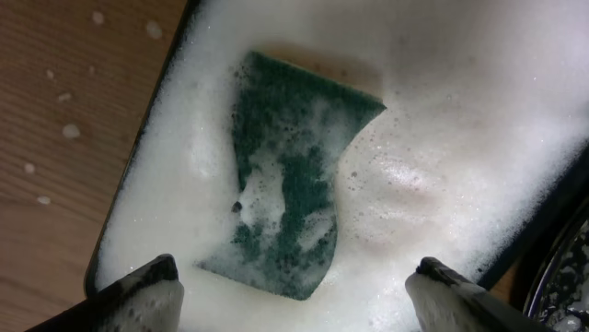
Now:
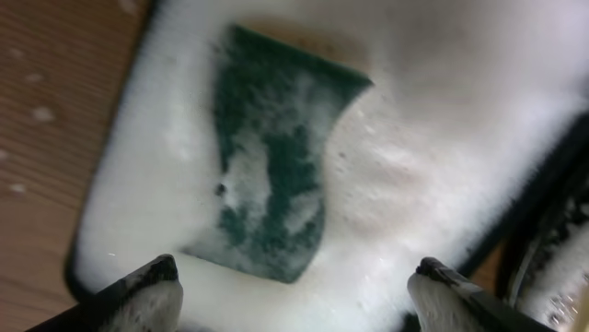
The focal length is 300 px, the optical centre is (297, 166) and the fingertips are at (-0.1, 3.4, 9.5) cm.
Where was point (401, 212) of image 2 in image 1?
[412, 231]
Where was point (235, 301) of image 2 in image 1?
[247, 317]
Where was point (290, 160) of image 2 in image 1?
[304, 179]
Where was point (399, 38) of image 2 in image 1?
[411, 64]
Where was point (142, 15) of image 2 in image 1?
[172, 42]
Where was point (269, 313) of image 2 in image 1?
[280, 329]
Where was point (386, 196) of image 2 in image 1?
[397, 216]
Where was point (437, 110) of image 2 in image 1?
[447, 132]
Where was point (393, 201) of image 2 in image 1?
[404, 220]
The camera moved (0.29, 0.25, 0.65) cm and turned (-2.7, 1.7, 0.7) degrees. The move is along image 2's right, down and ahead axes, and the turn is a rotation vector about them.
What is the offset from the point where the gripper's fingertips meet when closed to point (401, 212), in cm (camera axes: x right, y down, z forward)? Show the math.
Same point in image 1: (412, 231)
Lens distortion: small
Corrected for the turn = (412, 231) rotated by (2.7, -1.7, -0.7) degrees = (402, 214)
Shift in y = 214 - 212 = 2 px, too small to triangulate
Depth by eye ≈ 15.7 cm
Right of the camera = (x - centre x) · depth / focal length = (401 - 297) · 15.7 / 300 = 5.4 cm
Down from the camera = (y - centre y) · depth / focal length = (212 - 166) · 15.7 / 300 = 2.4 cm
Offset = (right, down, depth) - fingertips = (5.4, 2.4, 15.7) - (-0.1, 3.4, 9.5) = (5.5, -1.0, 6.2) cm
Between the fingers? no
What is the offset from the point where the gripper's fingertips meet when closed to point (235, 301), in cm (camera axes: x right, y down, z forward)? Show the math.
Same point in image 1: (247, 317)
Lens distortion: small
Corrected for the turn = (247, 317) rotated by (2.7, -1.7, -0.7) degrees = (241, 301)
Shift in x = 241 - 235 = 6 px, too small to triangulate
Depth by eye ≈ 17.6 cm
Right of the camera = (x - centre x) · depth / focal length = (235 - 297) · 17.6 / 300 = -3.6 cm
Down from the camera = (y - centre y) · depth / focal length = (301 - 166) · 17.6 / 300 = 7.9 cm
Offset = (right, down, depth) - fingertips = (-3.6, 7.9, 17.6) - (-0.1, 3.4, 9.5) = (-3.5, 4.5, 8.1) cm
Between the fingers? no
